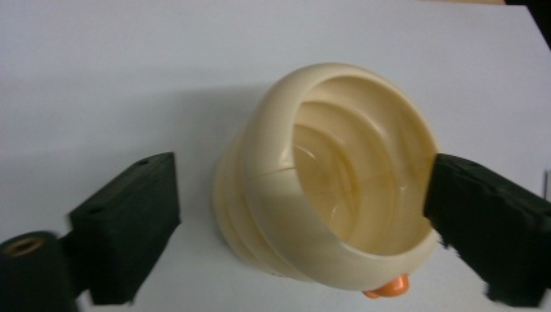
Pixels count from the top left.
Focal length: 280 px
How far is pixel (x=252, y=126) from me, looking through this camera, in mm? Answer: Pixel (x=252, y=126) sits about 110 millimeters away.
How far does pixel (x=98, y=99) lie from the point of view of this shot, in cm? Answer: Pixel (x=98, y=99) sits about 17.7 centimeters away.
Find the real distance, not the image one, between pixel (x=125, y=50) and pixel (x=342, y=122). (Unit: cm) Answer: 15.5 centimeters
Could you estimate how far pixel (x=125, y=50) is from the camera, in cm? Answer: About 19.3 centimeters.
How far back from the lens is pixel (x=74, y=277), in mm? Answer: Roughly 61 millimeters from the viewpoint.
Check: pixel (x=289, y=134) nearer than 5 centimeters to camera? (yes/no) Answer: No
